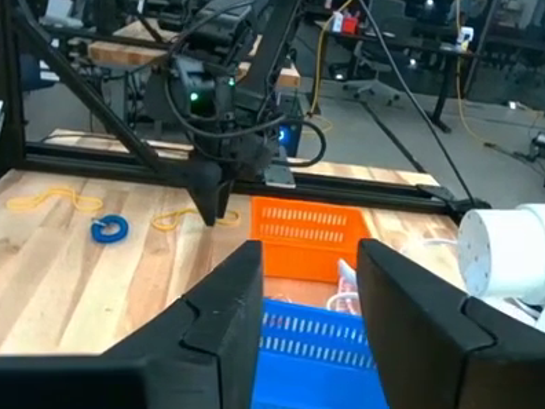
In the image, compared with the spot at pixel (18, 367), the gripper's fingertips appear higher.
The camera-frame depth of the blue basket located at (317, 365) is 0.43m.
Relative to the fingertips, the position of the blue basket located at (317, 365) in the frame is lower.
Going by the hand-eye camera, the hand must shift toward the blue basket down.
